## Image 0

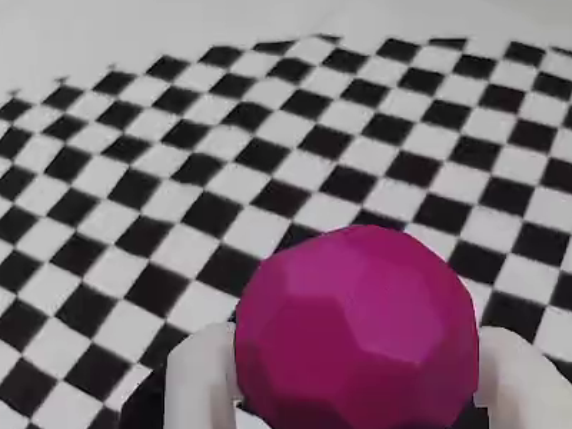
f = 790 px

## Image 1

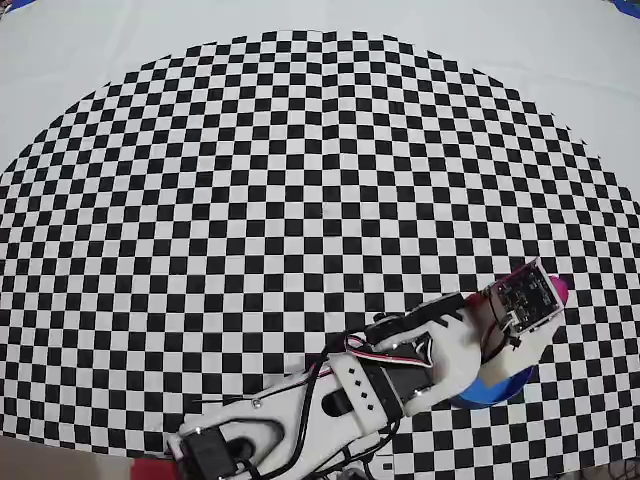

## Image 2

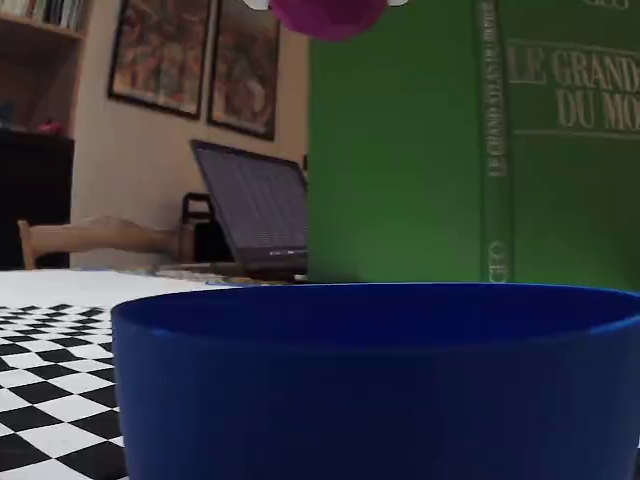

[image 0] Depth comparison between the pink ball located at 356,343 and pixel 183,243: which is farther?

pixel 183,243

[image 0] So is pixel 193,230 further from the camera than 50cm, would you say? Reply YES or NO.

NO

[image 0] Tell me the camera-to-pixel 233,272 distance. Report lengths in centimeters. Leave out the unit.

28

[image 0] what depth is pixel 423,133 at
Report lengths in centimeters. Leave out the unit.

33

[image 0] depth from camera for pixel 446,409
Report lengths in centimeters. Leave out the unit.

10

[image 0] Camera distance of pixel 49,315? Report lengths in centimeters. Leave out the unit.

28

